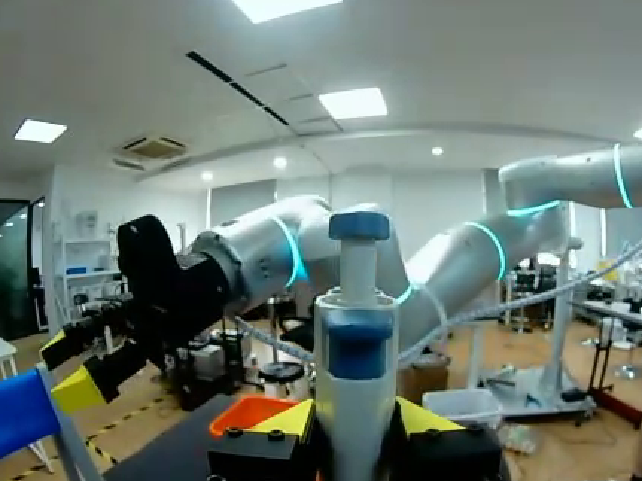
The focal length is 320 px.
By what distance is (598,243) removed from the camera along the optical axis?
398.8 cm

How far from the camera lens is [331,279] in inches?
11.90

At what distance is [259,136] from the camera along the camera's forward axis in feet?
12.86

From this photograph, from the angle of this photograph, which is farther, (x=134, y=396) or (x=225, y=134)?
(x=225, y=134)

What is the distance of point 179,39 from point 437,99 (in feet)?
7.79

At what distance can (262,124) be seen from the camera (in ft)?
11.63

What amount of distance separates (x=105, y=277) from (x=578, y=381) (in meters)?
6.03

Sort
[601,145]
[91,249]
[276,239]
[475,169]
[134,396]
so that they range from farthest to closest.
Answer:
[475,169] > [91,249] > [601,145] > [134,396] > [276,239]

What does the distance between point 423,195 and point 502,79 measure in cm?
296.8

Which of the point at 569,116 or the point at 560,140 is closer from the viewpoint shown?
the point at 569,116

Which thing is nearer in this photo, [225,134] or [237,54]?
[237,54]

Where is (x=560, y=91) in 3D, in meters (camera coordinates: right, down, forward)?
(2.121, -1.489, 2.056)

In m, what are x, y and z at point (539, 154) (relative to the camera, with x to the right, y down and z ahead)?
(3.025, -1.347, 3.588)

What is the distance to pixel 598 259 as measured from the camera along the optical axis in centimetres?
395.1

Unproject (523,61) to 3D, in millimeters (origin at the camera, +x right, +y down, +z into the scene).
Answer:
(1515, -1491, 1823)

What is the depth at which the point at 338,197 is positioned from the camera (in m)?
5.49

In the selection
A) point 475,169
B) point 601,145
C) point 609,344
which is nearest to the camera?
point 609,344

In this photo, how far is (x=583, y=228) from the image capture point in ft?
13.54

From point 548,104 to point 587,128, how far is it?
853 millimetres

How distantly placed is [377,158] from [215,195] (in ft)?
11.27

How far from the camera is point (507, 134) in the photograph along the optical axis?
317.0 cm

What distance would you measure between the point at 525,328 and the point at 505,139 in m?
2.65

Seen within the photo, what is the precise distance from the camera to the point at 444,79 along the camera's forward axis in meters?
2.39
